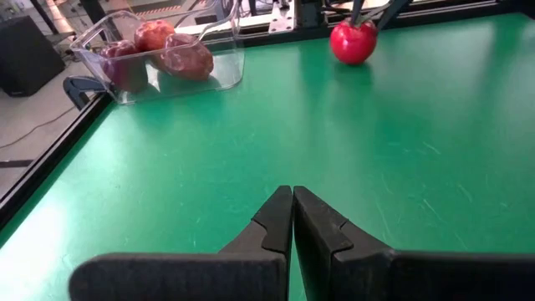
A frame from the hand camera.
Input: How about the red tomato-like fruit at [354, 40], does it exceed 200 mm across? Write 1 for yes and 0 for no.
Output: 0
